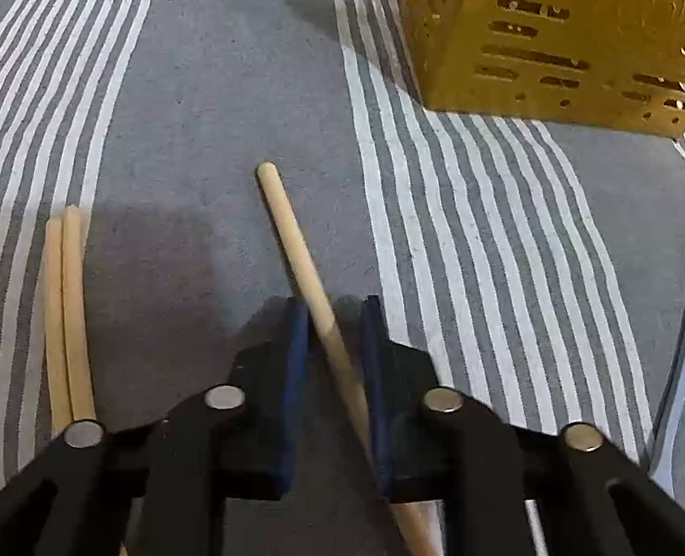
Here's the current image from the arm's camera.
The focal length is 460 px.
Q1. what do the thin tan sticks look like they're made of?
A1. they look like they're made of wood.

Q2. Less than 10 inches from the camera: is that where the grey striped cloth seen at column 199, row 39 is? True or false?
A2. true

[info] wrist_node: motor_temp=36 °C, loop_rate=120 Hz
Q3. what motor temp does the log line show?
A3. the log line shows a motor temp of 36 °c.

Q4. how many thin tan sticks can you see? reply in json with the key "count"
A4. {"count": 3}

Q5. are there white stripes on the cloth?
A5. yes, the cloth has white stripes on it.

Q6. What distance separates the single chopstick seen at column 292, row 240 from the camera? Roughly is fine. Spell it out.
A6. five inches

